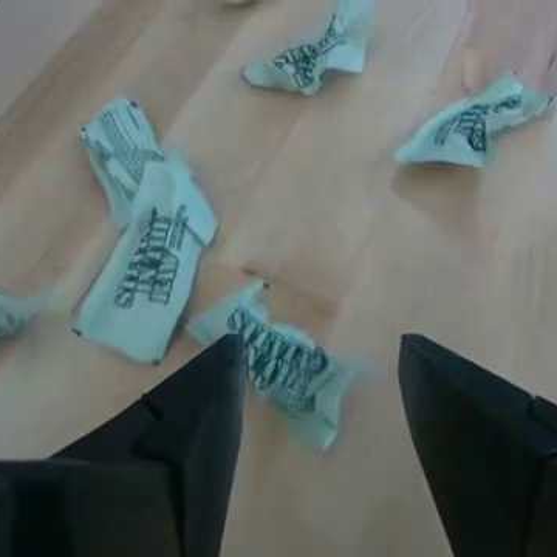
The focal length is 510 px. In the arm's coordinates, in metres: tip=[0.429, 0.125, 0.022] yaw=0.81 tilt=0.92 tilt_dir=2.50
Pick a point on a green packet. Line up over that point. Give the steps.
Green packet: pixel (280, 359)
Where the gripper would land: (341, 389)
Error right in the image ≈ -0.016 m
Error up in the image ≈ 0.010 m
Image right, in the arm's axes = (cos(yaw), sin(yaw)) = (cos(0.81), sin(0.81)) = (0.689, 0.724)
Image up, in the arm's axes = (-sin(yaw), cos(yaw)) = (-0.724, 0.689)
Move = error right * image right + error up * image up = -0.016 * (0.689, 0.724) + 0.010 * (-0.724, 0.689) = (-0.018, -0.005) m
New position = tip + move = (0.429, 0.125) + (-0.018, -0.005) = (0.411, 0.120) m
Length of the move = sqrt((-0.018)^2 + (-0.005)^2) = 0.019 m
Lined up before the move (within 0.02 m)? 0.019 < 0.02, so yes
